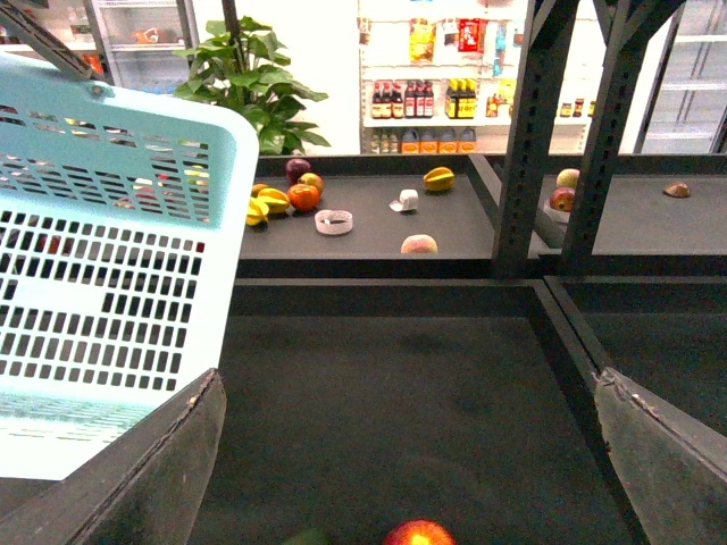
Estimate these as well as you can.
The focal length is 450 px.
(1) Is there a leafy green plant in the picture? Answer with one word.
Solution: Yes
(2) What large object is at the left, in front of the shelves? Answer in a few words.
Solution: a pale green plastic basket
(3) How far does the camera sit from the dark frame post at (533, 136) (mm)? Number only.
Solution: 739
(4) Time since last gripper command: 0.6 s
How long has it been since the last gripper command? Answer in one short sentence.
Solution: It has been 0.6 s since the last gripper command.
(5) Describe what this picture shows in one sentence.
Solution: A store-like scene with dark display bins holding a few pieces of fruit, a pale slotted basket at the left, and shelves of bottles and packages in the background.
